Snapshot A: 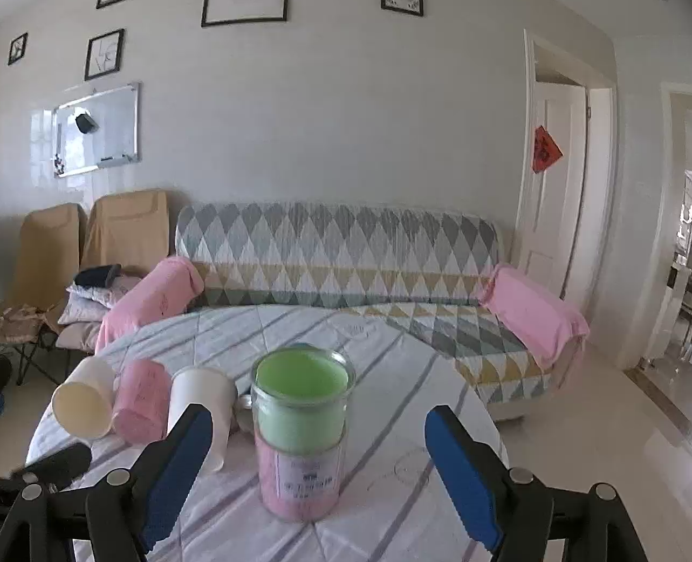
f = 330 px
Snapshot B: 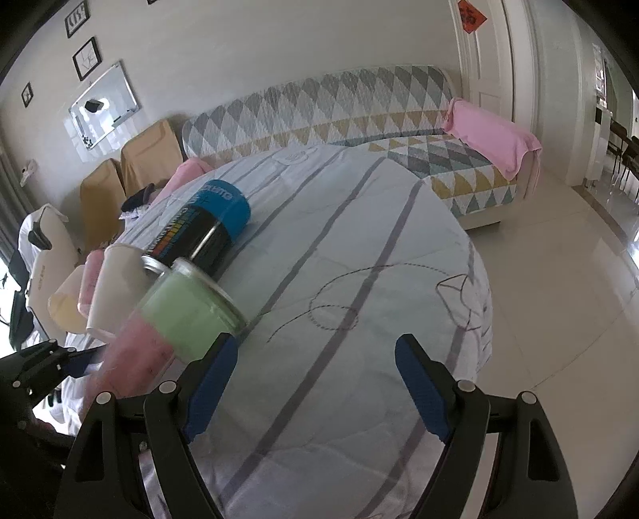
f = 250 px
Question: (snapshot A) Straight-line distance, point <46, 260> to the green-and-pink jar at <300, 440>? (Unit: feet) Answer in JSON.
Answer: {"value_ft": 6.4}

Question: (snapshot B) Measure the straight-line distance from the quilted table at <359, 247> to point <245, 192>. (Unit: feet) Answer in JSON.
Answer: {"value_ft": 0.6}

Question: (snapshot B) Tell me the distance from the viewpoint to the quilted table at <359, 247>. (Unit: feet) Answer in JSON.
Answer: {"value_ft": 0.6}

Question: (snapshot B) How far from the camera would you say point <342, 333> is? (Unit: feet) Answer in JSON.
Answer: {"value_ft": 0.5}

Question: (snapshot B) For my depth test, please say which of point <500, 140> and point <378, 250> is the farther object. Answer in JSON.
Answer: {"value": "point <500, 140>"}

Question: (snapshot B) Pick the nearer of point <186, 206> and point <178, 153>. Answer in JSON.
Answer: {"value": "point <186, 206>"}

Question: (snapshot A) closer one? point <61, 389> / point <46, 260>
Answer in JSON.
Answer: {"value": "point <61, 389>"}

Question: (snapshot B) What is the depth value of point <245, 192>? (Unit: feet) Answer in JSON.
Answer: {"value_ft": 1.0}

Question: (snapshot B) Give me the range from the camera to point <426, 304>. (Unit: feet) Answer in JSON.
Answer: {"value_ft": 0.5}

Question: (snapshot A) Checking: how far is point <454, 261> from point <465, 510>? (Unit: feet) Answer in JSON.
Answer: {"value_ft": 5.1}

